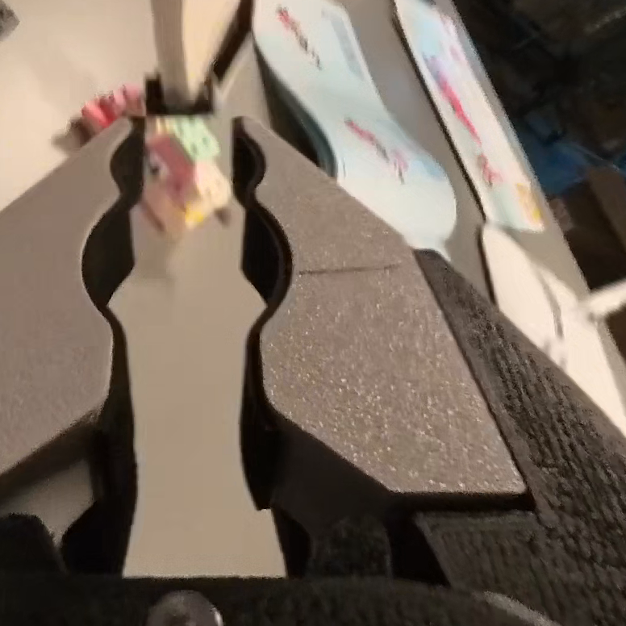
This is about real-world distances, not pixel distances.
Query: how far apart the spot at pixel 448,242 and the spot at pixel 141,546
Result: 29.8 centimetres.
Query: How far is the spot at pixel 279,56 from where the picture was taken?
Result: 35.1 centimetres.
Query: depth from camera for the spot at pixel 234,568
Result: 21.2 centimetres.
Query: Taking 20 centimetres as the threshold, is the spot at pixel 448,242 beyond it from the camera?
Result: Yes.
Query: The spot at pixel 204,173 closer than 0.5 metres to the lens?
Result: Yes.
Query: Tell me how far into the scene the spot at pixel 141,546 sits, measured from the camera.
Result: 18.8 centimetres.
